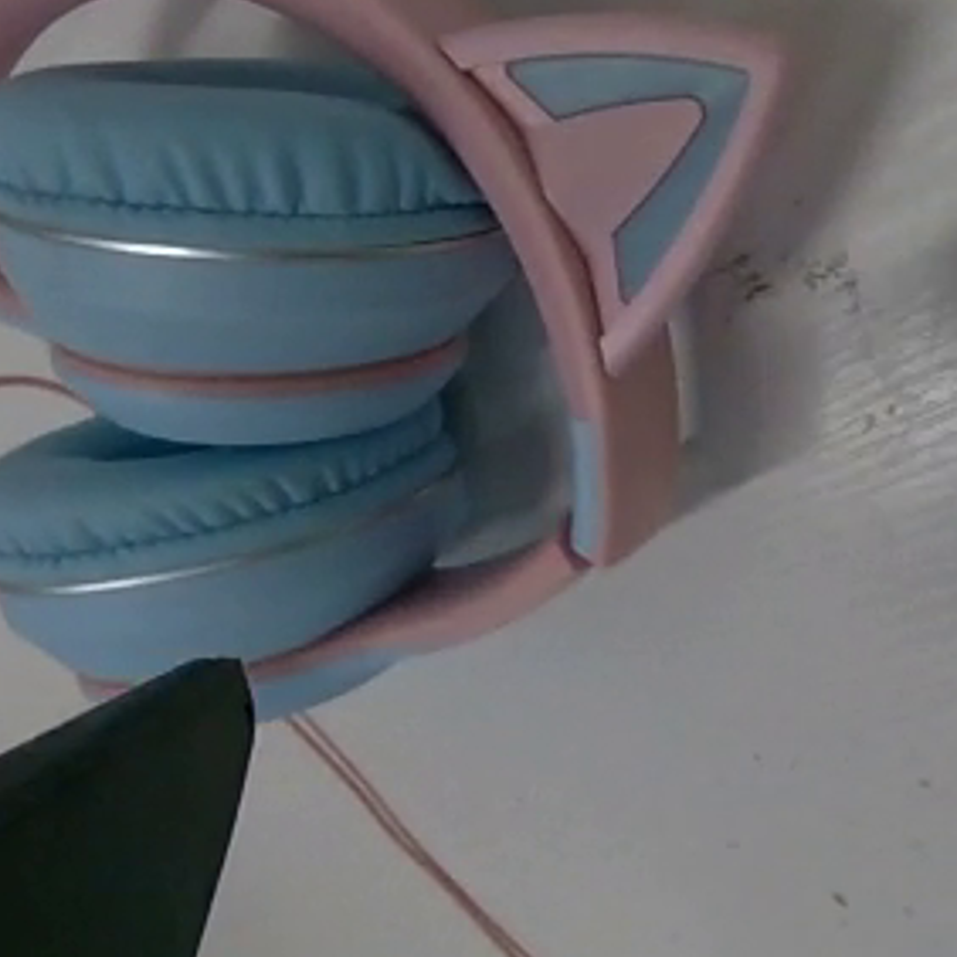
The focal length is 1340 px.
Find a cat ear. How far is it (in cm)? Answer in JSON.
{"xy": [643, 117], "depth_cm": 18.0}
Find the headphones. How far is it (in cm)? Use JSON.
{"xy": [259, 252], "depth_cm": 18.4}
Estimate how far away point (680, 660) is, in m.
0.250
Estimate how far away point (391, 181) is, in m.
0.187
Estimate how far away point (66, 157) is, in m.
0.184
